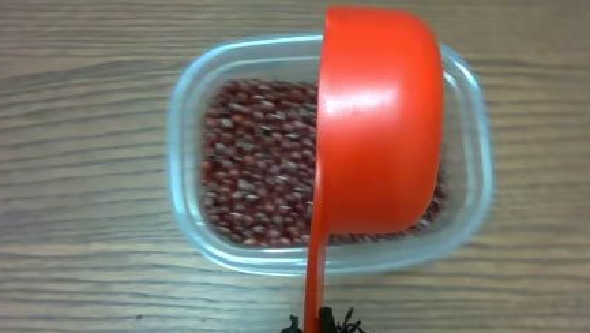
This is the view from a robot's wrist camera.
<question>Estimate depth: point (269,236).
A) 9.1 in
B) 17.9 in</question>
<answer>A)</answer>
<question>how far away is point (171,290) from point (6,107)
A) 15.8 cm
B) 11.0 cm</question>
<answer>A)</answer>
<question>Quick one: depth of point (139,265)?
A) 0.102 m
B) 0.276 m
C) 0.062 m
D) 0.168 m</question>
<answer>B)</answer>
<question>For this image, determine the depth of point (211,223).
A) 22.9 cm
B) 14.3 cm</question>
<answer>A)</answer>
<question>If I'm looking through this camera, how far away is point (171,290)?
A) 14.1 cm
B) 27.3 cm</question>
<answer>B)</answer>
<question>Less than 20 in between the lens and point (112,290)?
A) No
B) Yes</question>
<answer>B)</answer>
